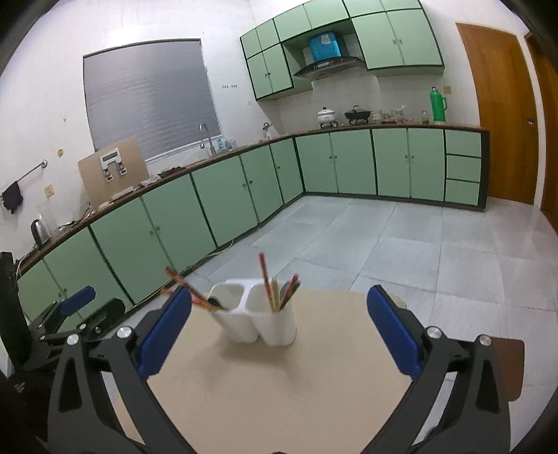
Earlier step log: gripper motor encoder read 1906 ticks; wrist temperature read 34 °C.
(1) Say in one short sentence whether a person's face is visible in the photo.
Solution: No, there is no person's face visible in the photo.
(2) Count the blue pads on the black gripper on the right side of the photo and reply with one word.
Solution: Two
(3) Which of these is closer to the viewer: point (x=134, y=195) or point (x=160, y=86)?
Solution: point (x=134, y=195)
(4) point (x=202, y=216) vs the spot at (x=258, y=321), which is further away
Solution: point (x=202, y=216)
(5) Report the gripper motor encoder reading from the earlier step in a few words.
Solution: 1906 ticks
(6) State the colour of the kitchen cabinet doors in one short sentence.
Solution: The cabinet doors are green.
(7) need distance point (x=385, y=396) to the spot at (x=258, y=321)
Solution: roughly 0.25 meters
